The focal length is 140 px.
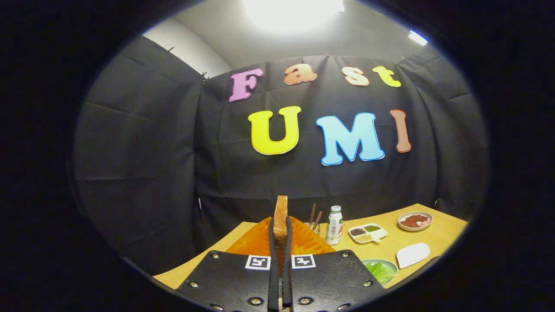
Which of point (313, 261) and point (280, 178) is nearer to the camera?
point (313, 261)

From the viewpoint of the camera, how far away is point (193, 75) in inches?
29.86

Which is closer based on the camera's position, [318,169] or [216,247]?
[216,247]

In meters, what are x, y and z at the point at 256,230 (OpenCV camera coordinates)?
(-0.022, 0.069, 0.110)

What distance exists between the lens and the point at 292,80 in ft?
2.543

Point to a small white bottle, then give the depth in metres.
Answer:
(334,225), 0.442 metres

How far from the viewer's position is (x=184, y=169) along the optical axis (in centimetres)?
76.6

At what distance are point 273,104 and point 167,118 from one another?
681mm

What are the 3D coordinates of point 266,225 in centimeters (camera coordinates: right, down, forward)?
(-1.4, 6.9, 12.0)

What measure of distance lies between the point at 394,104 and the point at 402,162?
0.417 meters

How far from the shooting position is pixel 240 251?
7.6cm

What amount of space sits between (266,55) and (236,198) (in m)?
2.105

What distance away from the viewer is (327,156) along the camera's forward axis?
0.690 meters

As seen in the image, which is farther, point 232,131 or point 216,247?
point 232,131

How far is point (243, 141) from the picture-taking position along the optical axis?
791 mm

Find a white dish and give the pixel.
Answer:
(412,255)

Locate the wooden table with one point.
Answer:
[438, 240]

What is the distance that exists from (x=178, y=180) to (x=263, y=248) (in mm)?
887

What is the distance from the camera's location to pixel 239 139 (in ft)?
2.616

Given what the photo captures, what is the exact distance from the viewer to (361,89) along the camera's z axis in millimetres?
662
